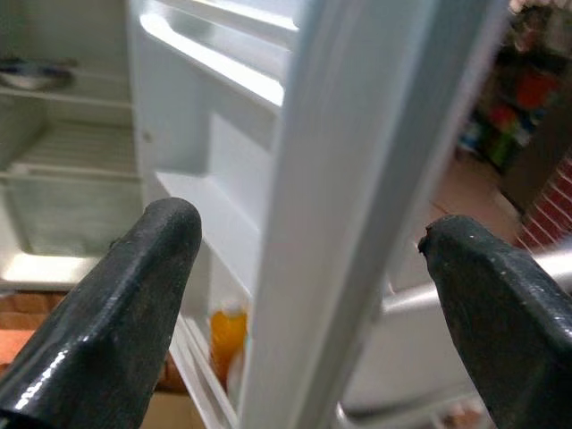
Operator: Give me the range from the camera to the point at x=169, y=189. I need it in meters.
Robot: The camera is 0.511 m from the point at x=169, y=189.
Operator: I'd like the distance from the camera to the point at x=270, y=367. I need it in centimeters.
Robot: The depth is 30.8 cm.
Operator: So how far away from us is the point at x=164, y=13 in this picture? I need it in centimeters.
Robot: 44.8 cm or so.
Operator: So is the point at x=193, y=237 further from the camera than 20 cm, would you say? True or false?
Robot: False.
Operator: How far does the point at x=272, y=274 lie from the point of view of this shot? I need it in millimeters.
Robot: Close to 258 mm.
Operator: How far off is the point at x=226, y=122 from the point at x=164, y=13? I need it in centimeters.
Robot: approx 15.0 cm
